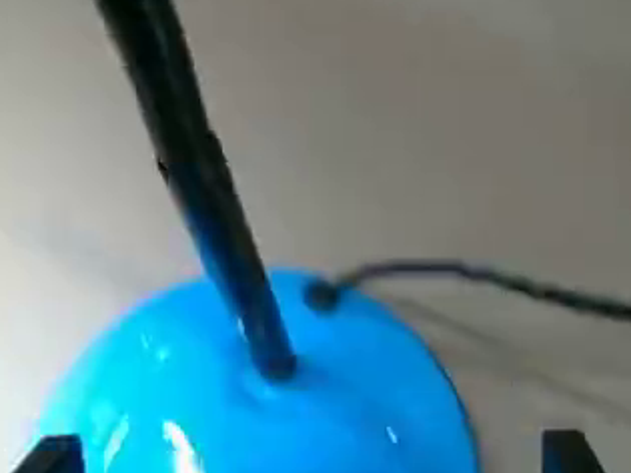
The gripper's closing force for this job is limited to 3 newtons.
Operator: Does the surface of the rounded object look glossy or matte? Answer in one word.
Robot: Glossy
Operator: Less than 0.34 m from the camera: is that where the point located at x=271, y=459 is?
Robot: yes
Operator: Where along the depth axis is the surface at x=29, y=89, counting from the camera? Tell me briefly.
Robot: It's roughly 0.337 m from the lens.
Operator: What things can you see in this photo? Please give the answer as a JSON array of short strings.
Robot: ["shiny blue rounded base", "black pole", "black cord", "pale surface", "dark gripper tips"]
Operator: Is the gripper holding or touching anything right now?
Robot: The gripper doesn't appear to be holding anything between its tips.
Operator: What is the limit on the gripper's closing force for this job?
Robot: The closing force is limited to 3 newtons.
